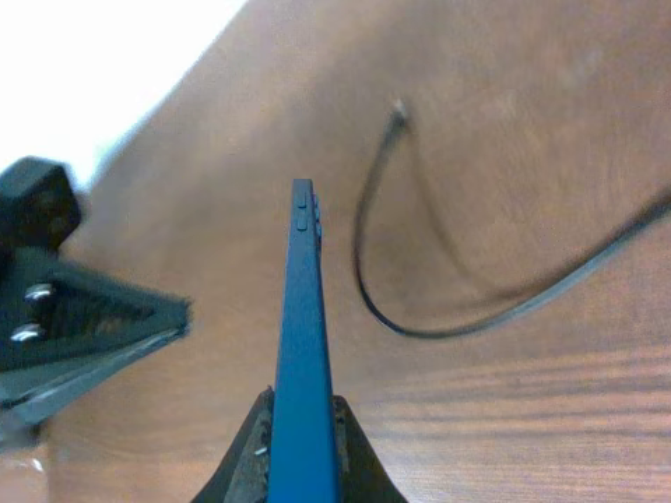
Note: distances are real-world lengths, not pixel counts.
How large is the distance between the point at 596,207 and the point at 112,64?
495 mm

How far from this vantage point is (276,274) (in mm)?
382

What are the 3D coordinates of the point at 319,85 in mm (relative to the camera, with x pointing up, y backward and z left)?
(132, -361, 13)

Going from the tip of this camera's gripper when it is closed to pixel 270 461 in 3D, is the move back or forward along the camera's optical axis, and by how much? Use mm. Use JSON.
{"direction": "back", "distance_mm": 30}

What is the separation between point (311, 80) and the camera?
1.207 ft

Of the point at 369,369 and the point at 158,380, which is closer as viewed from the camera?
the point at 369,369

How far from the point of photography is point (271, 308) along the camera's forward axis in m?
0.383

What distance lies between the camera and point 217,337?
1.439 feet

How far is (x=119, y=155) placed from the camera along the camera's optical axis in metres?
0.640

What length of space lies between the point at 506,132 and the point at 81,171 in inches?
25.36

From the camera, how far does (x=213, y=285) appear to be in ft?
1.471

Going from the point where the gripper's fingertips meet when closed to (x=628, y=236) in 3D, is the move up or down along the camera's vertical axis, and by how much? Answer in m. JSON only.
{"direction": "up", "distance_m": 0.041}

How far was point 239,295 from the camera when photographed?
1.368 ft

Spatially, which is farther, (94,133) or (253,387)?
(94,133)

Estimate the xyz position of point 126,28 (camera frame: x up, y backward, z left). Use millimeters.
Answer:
(227, -447, 213)

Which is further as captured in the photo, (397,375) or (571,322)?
(397,375)

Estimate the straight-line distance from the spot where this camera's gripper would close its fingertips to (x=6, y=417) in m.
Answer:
0.160

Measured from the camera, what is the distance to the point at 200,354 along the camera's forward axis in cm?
45.7

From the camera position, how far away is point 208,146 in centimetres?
47.2

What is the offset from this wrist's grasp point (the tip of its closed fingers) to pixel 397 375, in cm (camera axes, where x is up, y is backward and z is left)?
(-4.5, -19.8, -4.5)

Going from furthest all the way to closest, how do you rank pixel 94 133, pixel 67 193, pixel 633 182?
pixel 94 133
pixel 67 193
pixel 633 182

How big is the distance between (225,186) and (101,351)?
0.281 meters

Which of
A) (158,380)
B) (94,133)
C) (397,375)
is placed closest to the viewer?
(397,375)

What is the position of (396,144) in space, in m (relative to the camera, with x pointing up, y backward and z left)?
(0.071, -0.305, -0.040)

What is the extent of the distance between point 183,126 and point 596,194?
431mm

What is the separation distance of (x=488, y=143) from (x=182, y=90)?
15.40 inches

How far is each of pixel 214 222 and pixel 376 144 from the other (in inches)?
8.20
